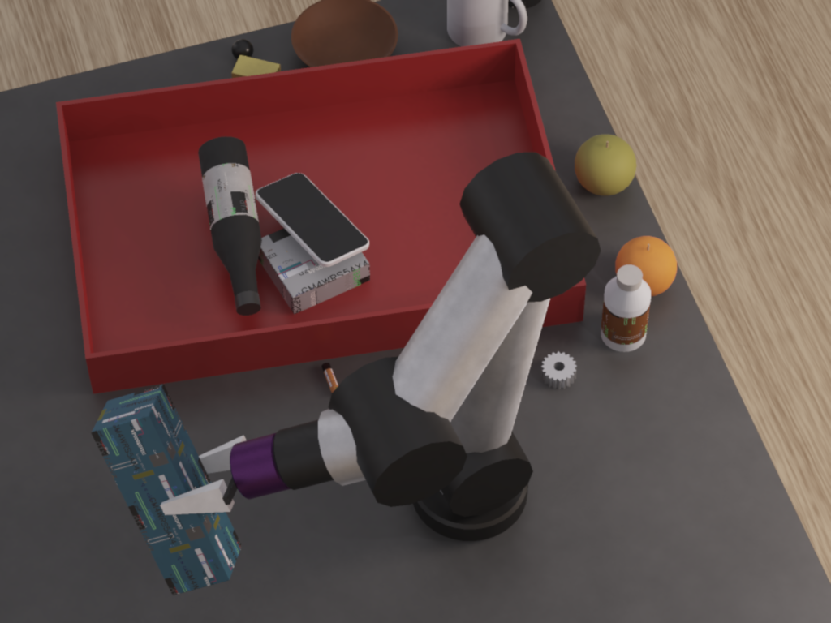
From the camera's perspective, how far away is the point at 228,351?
2834mm

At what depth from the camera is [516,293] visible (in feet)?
7.783

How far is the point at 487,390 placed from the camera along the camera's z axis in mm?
2548

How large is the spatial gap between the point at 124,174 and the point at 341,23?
372 mm

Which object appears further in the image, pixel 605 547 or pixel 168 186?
pixel 168 186

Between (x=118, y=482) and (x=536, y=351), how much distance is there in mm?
638

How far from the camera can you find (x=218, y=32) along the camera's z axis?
4.141m

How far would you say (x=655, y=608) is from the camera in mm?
2682

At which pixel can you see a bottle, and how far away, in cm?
[233,216], 289.9 cm

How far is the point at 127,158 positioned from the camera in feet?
10.046

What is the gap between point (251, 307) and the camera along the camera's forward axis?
2867mm

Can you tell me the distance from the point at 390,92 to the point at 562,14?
1.111 metres

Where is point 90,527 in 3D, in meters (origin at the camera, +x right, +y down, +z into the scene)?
(-0.375, 0.249, 2.749)

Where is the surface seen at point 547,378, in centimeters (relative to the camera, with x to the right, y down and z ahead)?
(15.8, 8.0, 285.0)

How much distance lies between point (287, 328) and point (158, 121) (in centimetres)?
41.2

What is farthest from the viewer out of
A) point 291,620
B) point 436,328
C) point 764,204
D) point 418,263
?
point 764,204

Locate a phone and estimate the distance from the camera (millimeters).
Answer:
[312, 219], 2938 millimeters

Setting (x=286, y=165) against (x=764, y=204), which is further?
(x=764, y=204)

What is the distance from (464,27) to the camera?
313.8cm
